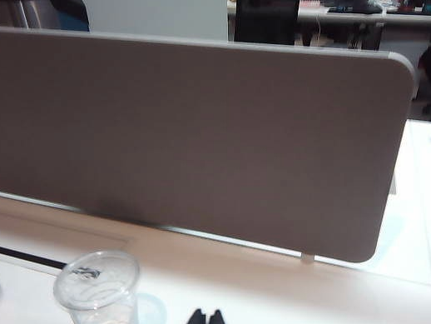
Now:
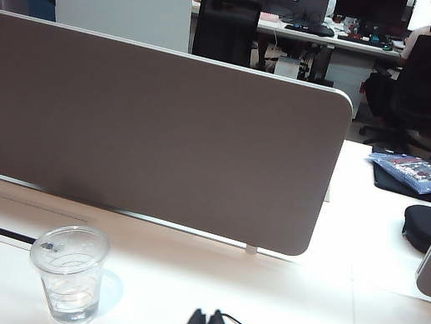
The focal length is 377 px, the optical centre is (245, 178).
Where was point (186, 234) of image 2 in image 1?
[235, 247]
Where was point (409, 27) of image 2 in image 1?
out of view
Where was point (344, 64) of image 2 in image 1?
[397, 41]
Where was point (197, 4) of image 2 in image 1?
[233, 4]
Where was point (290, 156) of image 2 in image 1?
[341, 146]
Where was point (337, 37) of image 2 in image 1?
[386, 12]
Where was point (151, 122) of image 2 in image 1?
[179, 128]
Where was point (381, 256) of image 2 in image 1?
out of view
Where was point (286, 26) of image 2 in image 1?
[329, 10]
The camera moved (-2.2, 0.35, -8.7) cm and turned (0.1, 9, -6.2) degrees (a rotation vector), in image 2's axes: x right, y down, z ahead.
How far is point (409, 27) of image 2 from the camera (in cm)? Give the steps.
Match in image 1: out of view, so can't triangulate
Depth by eye: about 345.5 cm
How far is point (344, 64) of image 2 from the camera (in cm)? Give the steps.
Match in image 1: (397, 41)
Lens distortion: small
Without the rotation = (397, 41) rotated by (-0.1, -9, 6.2) degrees = (345, 62)
Shift in y = 62 - 64 = -2 px, too small to triangulate
Depth by eye: about 369.5 cm
